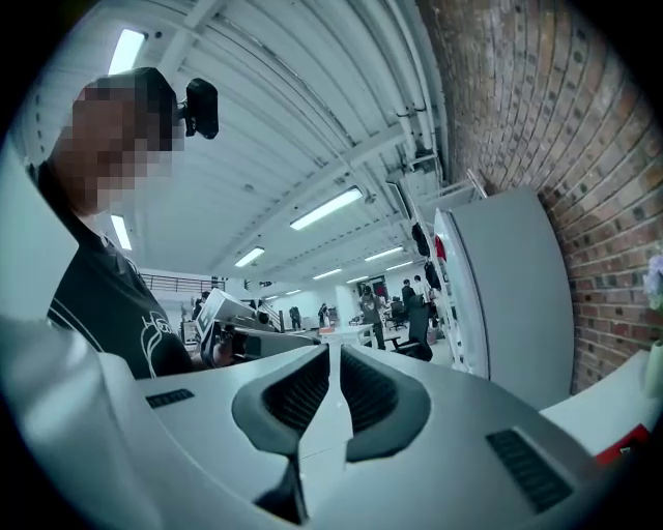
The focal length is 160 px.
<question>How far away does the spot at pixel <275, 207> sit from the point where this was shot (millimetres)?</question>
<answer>It's about 2440 millimetres away.</answer>
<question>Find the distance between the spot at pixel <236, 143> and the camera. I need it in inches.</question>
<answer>About 52.0 inches from the camera.</answer>
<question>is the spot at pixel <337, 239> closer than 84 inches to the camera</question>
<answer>no</answer>
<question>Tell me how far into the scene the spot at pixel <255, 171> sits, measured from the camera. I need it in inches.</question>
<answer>It's 69.4 inches away.</answer>
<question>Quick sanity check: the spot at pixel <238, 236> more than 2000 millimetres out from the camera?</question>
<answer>yes</answer>
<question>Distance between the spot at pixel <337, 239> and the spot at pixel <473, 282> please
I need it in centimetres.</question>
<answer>It comes to 355.6 centimetres.</answer>
